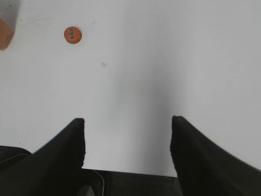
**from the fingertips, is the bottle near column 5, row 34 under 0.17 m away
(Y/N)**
N

